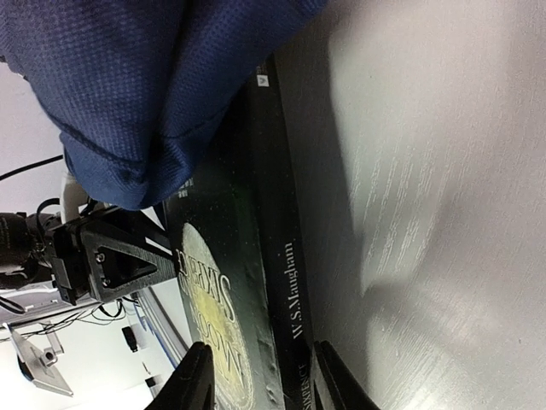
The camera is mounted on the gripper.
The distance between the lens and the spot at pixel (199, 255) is 14 cm.
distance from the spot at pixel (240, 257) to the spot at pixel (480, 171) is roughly 8 cm
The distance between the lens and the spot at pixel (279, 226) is 9 cm.
